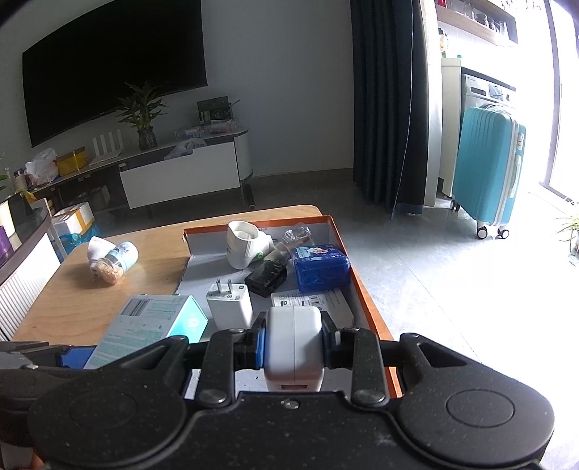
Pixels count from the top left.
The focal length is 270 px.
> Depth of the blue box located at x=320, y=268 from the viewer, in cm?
26.4 centimeters
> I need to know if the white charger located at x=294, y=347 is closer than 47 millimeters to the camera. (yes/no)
no
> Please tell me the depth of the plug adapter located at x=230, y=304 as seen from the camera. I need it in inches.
9.5 inches
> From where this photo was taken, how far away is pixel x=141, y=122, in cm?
109.1 centimeters
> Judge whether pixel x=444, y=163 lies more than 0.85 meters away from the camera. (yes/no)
yes
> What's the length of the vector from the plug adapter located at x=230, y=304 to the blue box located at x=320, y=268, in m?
0.093 meters
